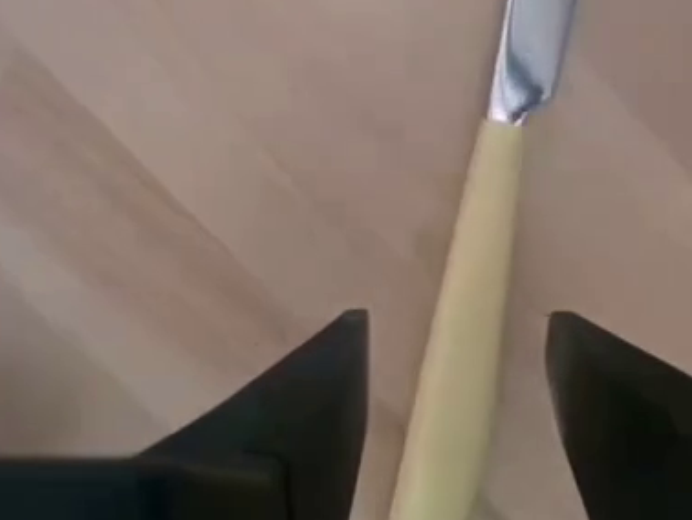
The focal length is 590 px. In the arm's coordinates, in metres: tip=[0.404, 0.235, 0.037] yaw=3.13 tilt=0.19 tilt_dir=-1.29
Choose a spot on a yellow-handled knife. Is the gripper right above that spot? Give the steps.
Yellow-handled knife: pixel (447, 440)
Where the gripper would land: (455, 287)
Error right in the picture ≈ -0.002 m
Error up in the picture ≈ -0.039 m
Picture right, in the arm's axes = (cos(yaw), sin(yaw)) = (cos(3.13), sin(3.13)) = (-1.000, 0.012)
Picture up, in the arm's axes = (-sin(yaw), cos(yaw)) = (-0.012, -1.000)
Move = error right × picture right + error up × picture up = -0.002 × (-1.000, 0.012) + (-0.039) × (-0.012, -1.000) = (0.002, 0.039) m
Target = tip + move = (0.404, 0.235) + (0.002, 0.039) = (0.406, 0.274) m
Distance to move = √(0.002² + 0.039²) = 0.039 m
Lined up (within 0.02 m)? 0.039 ≥ 0.02, so no
